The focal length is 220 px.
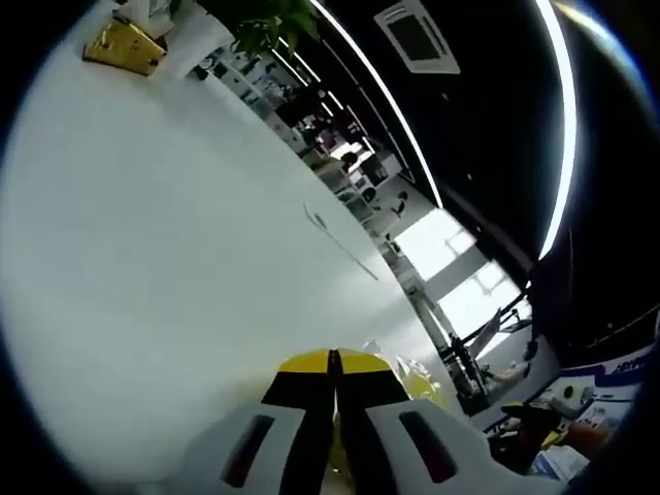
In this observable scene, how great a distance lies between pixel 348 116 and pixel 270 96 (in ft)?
3.990

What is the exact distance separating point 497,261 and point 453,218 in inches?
67.94

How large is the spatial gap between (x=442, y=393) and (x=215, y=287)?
1.864 feet

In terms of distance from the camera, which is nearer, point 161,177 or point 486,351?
point 161,177

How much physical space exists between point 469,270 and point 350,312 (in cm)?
521.8

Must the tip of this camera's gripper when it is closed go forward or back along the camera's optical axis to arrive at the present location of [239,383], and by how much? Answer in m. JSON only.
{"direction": "back", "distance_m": 0.039}

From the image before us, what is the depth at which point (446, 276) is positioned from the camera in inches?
183.02

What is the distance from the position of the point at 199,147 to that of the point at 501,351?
506.8cm

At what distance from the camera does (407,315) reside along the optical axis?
661 millimetres

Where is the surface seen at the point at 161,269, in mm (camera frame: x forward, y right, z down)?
(86, -88, 11)

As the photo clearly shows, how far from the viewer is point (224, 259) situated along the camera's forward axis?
137 mm

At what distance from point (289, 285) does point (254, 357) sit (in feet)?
0.296

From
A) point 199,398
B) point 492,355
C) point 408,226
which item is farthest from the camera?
point 408,226

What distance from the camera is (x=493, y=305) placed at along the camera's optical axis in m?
3.696

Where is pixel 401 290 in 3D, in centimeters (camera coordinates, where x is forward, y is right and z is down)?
(92.3, 29.8, 18.9)

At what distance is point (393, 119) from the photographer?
4.527 meters

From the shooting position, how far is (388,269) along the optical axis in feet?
3.209

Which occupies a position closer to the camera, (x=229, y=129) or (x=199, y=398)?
(x=199, y=398)

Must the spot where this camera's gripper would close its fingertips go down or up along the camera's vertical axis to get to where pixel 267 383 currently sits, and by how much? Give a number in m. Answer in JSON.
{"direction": "down", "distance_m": 0.024}

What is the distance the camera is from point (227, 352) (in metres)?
0.093

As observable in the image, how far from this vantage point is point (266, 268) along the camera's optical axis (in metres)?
0.177

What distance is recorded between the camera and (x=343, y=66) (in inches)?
155.61

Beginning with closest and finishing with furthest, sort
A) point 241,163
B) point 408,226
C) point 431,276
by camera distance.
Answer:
1. point 241,163
2. point 431,276
3. point 408,226

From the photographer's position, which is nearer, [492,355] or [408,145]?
[492,355]

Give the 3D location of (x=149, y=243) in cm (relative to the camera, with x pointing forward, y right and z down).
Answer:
(8.5, -9.9, -0.2)

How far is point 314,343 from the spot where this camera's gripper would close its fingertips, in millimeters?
49

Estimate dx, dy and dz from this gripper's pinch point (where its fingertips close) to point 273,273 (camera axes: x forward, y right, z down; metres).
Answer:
(0.057, -0.049, -0.028)
